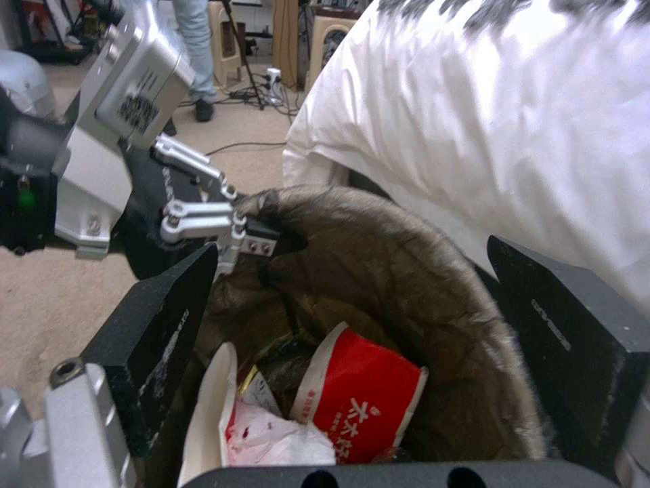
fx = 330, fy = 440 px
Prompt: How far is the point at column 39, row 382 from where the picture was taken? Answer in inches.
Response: 24.8 inches

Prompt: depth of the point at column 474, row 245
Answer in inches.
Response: 17.1 inches

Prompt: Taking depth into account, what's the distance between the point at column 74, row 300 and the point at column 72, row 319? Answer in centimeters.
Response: 5.7 centimeters

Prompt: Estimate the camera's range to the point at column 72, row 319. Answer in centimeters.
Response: 75.1 centimeters

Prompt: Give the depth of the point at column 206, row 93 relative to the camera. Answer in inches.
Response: 72.2 inches

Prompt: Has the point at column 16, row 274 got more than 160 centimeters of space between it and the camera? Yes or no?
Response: no

